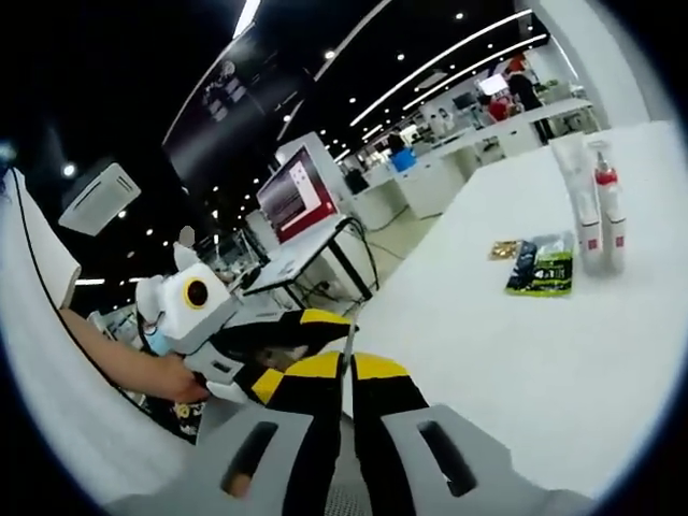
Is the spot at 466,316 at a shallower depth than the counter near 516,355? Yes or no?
no
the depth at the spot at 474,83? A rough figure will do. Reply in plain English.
Relative to the camera, the spot at 474,83 sits at a depth of 3.75 m.
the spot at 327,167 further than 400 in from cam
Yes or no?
no
